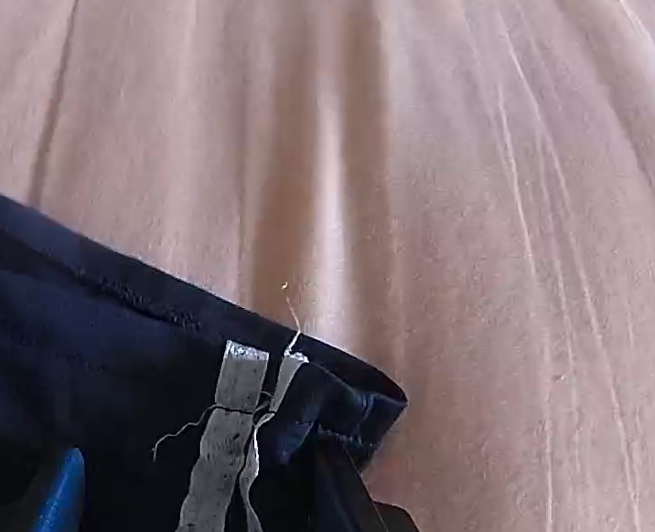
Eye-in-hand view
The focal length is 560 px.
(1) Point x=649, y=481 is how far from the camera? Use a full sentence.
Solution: Measured from the camera, point x=649, y=481 is 16.8 centimetres away.
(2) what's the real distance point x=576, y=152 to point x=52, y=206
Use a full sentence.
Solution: The estimated distance from point x=52, y=206 to point x=576, y=152 is 21.2 centimetres.
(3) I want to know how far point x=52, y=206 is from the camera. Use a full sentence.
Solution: In camera coordinates, point x=52, y=206 has a depth of 17.1 centimetres.
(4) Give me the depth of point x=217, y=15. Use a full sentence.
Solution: In camera coordinates, point x=217, y=15 has a depth of 23.0 centimetres.
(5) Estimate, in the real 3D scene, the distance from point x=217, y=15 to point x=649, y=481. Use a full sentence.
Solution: The direct distance between point x=217, y=15 and point x=649, y=481 works out to 25.3 centimetres.
